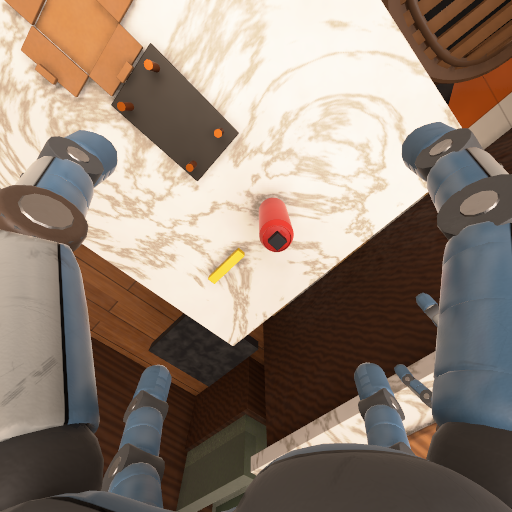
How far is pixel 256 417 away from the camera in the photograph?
70.21 inches

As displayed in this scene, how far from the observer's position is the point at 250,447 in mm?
1623

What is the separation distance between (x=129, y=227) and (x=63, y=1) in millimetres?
426

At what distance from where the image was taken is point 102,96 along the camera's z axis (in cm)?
55.9

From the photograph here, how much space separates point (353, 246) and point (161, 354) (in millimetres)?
1023

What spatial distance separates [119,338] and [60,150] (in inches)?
87.88

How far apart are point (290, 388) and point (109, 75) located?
136.5cm

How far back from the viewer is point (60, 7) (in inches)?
19.38

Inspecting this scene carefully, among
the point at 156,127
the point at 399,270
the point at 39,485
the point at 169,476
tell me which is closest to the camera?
the point at 39,485

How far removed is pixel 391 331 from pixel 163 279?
92.2cm

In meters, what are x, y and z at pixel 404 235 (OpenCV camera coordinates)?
(0.767, -0.106, 1.446)

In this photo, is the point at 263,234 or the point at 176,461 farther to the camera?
the point at 176,461

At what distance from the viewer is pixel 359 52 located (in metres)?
0.525

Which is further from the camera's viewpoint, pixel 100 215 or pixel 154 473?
pixel 100 215

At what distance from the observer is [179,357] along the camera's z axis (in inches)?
51.50

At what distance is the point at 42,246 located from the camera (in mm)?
67

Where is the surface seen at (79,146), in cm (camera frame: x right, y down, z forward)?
(-7.0, -4.3, 11.1)

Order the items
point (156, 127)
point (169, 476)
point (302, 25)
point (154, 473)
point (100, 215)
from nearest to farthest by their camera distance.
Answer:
point (154, 473) → point (302, 25) → point (156, 127) → point (100, 215) → point (169, 476)

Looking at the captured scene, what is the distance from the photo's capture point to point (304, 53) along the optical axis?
52.5cm

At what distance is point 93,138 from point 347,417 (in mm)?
1143

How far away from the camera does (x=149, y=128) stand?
1.898 feet

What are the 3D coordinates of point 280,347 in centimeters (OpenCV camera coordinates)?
(14.3, 53.3, 162.9)

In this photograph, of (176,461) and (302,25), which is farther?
(176,461)
